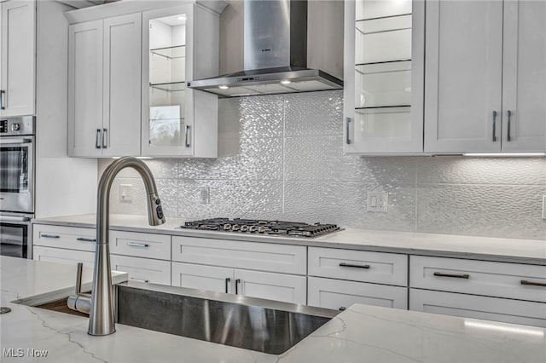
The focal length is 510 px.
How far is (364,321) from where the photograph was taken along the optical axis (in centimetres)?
118

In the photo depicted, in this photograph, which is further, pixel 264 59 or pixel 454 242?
pixel 264 59

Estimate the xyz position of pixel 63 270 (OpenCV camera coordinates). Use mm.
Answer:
(-737, 314, 1780)

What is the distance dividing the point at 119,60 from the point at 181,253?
4.93 ft

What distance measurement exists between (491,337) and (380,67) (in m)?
1.91

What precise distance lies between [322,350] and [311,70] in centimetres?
200

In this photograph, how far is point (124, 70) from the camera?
3531mm

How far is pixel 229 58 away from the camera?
11.6ft

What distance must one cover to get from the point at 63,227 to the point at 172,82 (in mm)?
1240

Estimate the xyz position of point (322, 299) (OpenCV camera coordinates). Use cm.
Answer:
(25, 60, 257)

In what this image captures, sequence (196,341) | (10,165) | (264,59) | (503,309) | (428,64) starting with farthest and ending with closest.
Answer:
(10,165), (264,59), (428,64), (503,309), (196,341)

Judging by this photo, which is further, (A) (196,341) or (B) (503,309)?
(B) (503,309)

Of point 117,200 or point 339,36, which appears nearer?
point 339,36

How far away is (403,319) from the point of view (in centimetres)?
120

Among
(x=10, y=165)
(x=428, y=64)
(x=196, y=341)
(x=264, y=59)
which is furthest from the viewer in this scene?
(x=10, y=165)

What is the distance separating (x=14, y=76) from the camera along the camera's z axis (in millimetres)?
3633

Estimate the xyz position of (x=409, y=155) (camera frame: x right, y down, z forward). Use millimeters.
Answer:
(742, -142, 2756)

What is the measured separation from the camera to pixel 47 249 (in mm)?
3508

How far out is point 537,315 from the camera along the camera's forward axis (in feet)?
6.97

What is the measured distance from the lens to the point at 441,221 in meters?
2.88

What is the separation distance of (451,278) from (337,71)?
1.53m

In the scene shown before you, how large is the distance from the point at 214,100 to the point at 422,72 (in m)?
1.49

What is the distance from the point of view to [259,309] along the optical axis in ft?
4.54
